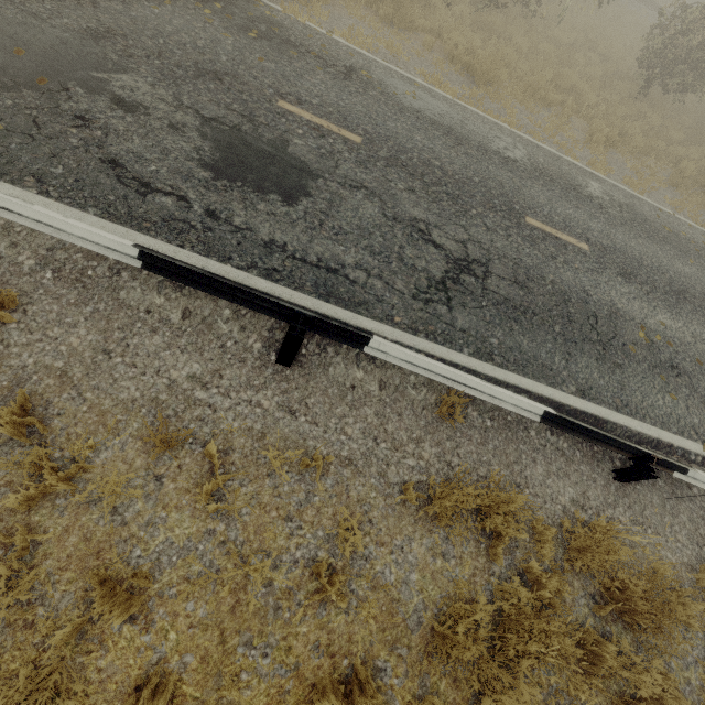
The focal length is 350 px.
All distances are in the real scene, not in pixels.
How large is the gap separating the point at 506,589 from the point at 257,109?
24.5 ft

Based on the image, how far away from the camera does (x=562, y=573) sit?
4152mm

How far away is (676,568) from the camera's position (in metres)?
4.70

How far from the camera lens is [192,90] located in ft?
17.8

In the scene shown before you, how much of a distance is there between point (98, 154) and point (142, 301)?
212cm

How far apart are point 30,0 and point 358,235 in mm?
5907

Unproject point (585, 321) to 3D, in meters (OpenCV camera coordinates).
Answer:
(4.02, -0.54, 6.08)

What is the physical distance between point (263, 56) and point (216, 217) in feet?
13.7

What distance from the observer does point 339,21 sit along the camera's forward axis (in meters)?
8.80

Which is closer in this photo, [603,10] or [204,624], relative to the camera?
[204,624]

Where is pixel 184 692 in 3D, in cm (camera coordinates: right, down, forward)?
(-134, 270, 280)

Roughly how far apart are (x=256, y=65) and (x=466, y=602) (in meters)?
8.65

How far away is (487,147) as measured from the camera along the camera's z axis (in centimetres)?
779

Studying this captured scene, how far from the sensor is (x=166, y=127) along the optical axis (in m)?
4.95

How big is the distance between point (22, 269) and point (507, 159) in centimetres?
874

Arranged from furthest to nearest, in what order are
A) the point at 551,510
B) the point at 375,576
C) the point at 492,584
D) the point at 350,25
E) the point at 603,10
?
the point at 603,10, the point at 350,25, the point at 551,510, the point at 492,584, the point at 375,576

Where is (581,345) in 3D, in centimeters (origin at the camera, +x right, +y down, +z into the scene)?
(375, -12, 579)

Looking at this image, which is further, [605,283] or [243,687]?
[605,283]

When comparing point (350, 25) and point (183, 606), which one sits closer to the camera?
point (183, 606)

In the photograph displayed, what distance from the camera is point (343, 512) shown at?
3.67 meters

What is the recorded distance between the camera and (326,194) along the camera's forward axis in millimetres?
5391

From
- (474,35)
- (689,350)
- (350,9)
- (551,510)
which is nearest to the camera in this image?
(551,510)

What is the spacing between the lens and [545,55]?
1206cm
